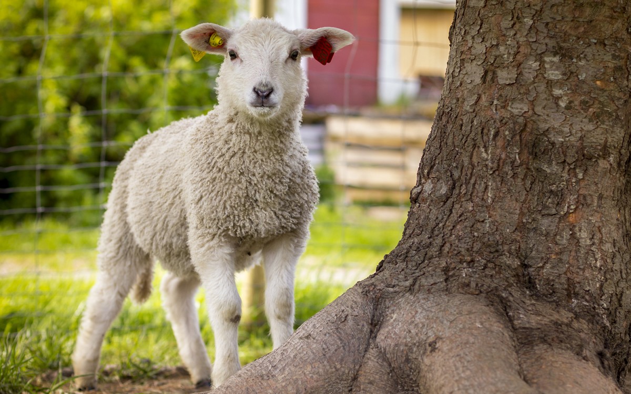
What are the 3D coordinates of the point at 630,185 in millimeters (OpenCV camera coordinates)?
(1157, -42, 2393)

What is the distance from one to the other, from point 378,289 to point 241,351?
1.83 meters

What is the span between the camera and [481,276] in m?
2.38

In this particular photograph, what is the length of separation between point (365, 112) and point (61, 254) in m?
4.70

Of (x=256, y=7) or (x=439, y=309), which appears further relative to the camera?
(x=256, y=7)

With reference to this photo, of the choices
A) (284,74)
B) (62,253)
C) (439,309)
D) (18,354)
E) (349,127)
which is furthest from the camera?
(349,127)

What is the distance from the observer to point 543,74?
233 centimetres

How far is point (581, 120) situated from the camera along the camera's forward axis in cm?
231

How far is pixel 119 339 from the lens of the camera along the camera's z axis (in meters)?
4.25

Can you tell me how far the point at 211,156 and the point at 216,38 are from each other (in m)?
0.57

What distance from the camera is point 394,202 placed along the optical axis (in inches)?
340

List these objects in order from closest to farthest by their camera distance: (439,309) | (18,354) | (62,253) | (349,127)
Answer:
(439,309) < (18,354) < (62,253) < (349,127)

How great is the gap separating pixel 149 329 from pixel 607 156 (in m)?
3.22

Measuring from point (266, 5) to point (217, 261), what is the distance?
2.02 m

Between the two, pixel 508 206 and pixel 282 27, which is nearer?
pixel 508 206

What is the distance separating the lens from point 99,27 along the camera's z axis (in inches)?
315

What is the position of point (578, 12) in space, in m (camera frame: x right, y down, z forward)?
(0.92, -0.65, 2.28)

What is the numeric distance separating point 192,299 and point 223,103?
1.35m

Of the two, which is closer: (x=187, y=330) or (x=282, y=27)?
(x=282, y=27)

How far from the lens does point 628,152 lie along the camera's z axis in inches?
93.0

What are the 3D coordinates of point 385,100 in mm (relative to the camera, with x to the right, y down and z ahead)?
(1176, -1638, 10984)

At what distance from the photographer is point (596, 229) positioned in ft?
7.66

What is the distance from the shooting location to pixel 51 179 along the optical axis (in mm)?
8273
